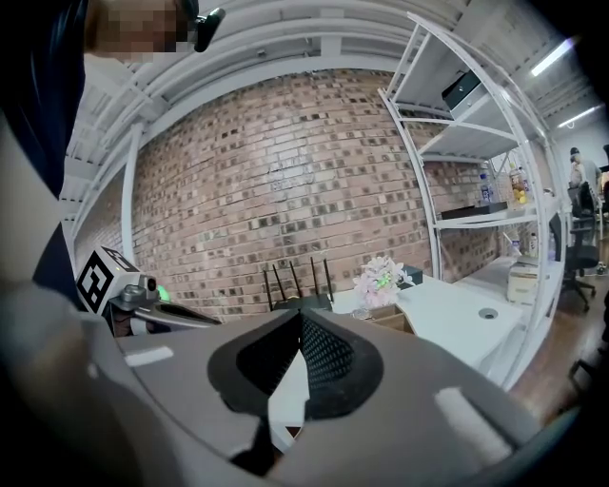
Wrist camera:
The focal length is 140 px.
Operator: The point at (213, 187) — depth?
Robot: I'd say 77.2 cm.
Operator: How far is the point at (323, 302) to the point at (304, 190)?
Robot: I get 55.0 cm.
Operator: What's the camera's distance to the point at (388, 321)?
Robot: It's roughly 27.2 cm from the lens.
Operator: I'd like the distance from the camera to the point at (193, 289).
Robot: Its depth is about 80.9 cm.
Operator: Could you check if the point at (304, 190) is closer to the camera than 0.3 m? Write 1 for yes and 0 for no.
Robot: 0
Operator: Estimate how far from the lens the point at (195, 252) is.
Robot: The point at (195, 252) sits about 79.6 cm away.
